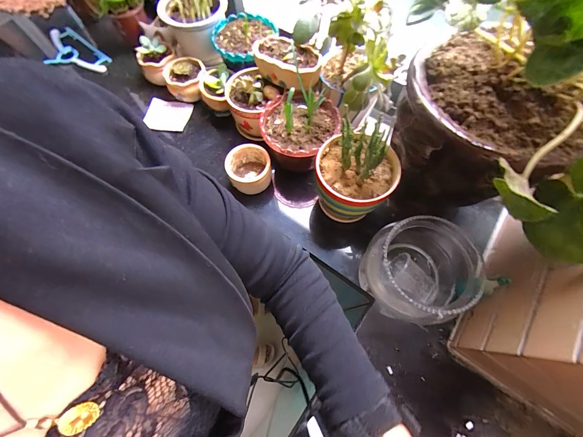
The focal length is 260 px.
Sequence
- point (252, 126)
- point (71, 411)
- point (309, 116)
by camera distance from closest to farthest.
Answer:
point (71, 411)
point (309, 116)
point (252, 126)

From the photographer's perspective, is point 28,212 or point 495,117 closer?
point 28,212

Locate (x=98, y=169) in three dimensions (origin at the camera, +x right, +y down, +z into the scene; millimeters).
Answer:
(-109, -28, 146)

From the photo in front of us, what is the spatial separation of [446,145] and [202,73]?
0.550 metres

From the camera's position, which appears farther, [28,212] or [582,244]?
[582,244]

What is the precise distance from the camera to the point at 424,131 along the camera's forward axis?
13.57 inches

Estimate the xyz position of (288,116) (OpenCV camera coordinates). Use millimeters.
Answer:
(-5, -177, 446)

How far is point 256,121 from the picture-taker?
525 millimetres

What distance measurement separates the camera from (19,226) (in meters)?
0.117

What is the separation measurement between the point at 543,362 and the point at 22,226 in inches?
17.54

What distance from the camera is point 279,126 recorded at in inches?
19.08

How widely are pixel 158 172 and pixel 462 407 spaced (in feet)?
1.749

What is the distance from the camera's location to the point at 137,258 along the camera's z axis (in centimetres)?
15.7

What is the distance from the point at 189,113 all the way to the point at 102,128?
1.880ft

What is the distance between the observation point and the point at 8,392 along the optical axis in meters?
0.124

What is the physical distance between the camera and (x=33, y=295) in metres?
0.122

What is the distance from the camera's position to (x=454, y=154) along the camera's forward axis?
1.060ft

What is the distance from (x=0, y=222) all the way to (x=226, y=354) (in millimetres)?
164

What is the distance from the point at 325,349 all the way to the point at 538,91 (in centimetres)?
36.7

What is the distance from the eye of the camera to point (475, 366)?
41.5 cm

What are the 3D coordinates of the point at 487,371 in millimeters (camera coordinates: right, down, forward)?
(311, 243, 407)

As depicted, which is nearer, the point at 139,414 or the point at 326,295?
the point at 139,414

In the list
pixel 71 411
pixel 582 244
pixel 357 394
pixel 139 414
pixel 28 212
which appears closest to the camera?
pixel 28 212
